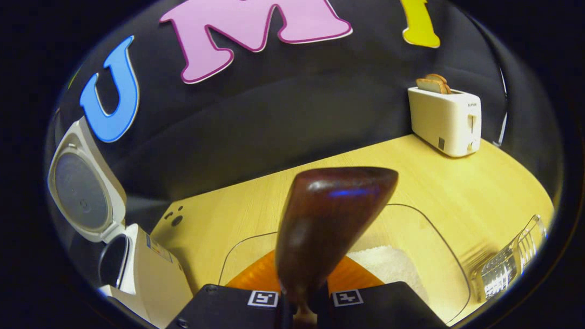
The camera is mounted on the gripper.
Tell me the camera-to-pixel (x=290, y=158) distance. 46.2 centimetres
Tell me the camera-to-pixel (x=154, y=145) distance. 35.3 centimetres
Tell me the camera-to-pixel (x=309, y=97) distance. 35.1 centimetres
